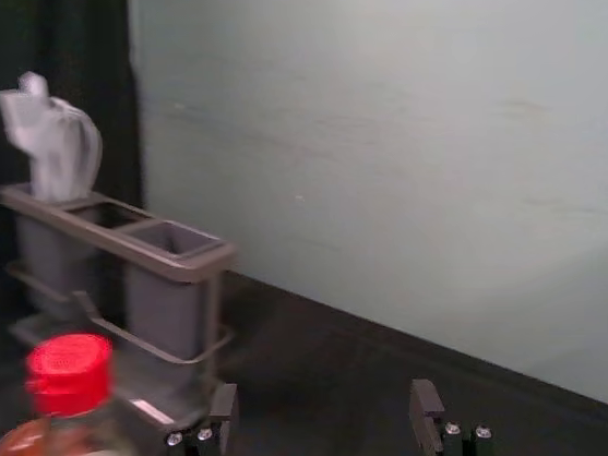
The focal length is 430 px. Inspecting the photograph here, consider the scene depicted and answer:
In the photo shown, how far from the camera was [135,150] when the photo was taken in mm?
1003

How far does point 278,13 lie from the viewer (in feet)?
2.631

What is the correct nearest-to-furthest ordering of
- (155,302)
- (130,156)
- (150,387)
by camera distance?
(155,302), (150,387), (130,156)

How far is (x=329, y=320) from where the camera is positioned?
543 mm

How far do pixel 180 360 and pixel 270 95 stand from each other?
2.115 feet

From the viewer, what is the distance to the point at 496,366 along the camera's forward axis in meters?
0.488

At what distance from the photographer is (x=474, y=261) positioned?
0.773m

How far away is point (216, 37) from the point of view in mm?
871

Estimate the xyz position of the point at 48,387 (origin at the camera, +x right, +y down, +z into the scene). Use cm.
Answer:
(-9.4, 5.9, 15.3)

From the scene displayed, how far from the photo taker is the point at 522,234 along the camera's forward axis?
0.727 meters

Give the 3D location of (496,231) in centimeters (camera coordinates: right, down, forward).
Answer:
(33.0, 0.7, 74.4)

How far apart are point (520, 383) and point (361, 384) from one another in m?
0.177

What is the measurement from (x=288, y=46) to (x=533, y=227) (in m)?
0.540

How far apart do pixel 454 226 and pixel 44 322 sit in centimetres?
64.3

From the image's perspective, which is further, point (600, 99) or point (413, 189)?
point (413, 189)

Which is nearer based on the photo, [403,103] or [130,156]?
[403,103]

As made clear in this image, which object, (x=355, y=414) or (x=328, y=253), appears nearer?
(x=355, y=414)

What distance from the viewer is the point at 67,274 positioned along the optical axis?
1.283 ft

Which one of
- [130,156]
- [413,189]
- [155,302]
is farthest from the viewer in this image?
[130,156]

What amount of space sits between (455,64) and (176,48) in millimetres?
576

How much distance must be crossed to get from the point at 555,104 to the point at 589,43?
88mm

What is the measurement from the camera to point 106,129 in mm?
974

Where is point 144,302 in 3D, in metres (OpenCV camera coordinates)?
(-0.125, 0.059, 0.332)
